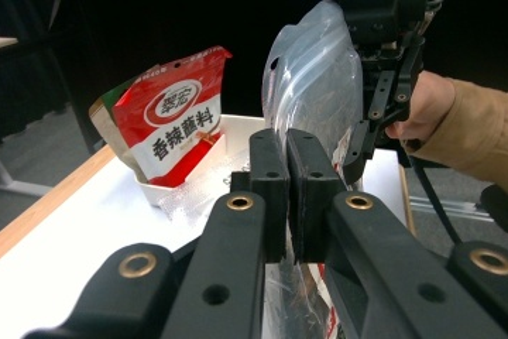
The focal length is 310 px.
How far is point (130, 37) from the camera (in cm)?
115.1
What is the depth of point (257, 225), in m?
0.069
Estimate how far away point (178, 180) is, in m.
0.436
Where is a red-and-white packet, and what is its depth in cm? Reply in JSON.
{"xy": [168, 108], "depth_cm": 39.0}
